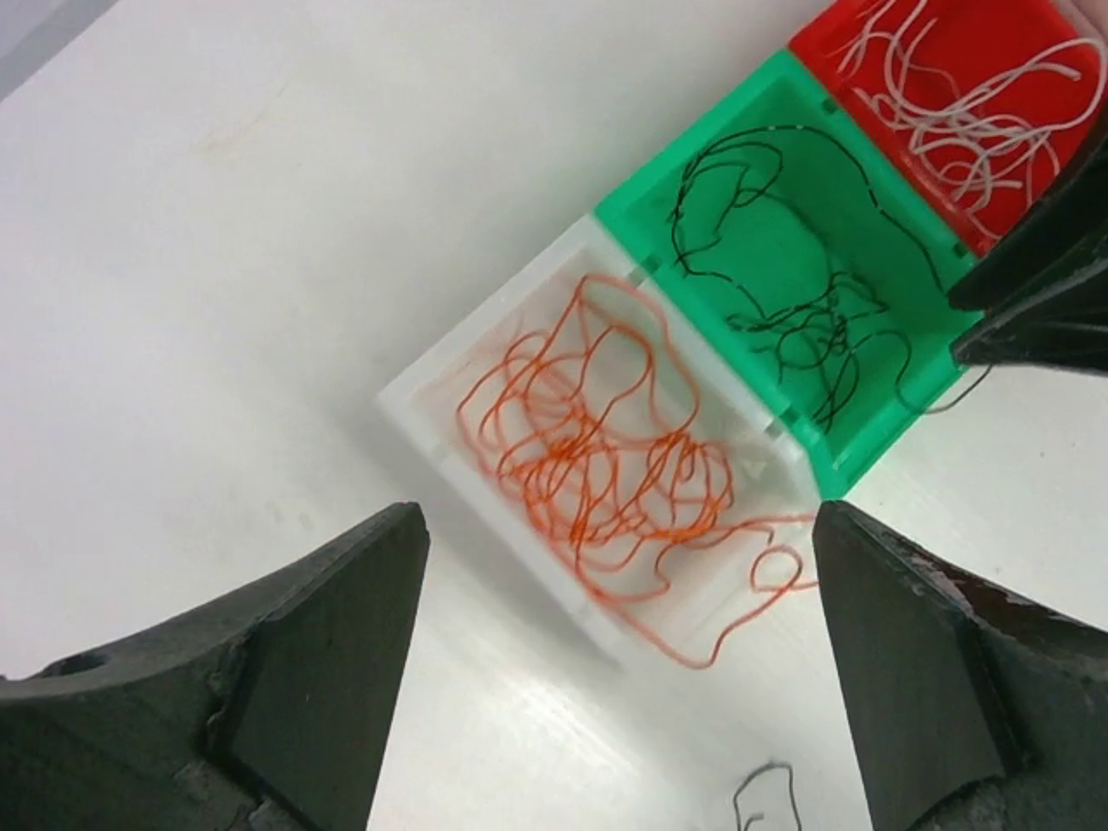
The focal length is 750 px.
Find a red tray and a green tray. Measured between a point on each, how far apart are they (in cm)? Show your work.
Red tray: pixel (985, 35), depth ~ 36.7 cm
Green tray: pixel (771, 220), depth ~ 40.7 cm
Offset across the image ~ 12.9 cm
Depth offset = 40.7 - 36.7 = 4.0 cm
Straight-line distance = sqrt(offset across the image**2 + depth offset**2) = sqrt(12.9**2 + 4.0**2) = 13.5 cm
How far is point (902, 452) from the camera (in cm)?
41.1
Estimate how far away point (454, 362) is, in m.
0.316
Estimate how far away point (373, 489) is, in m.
0.377
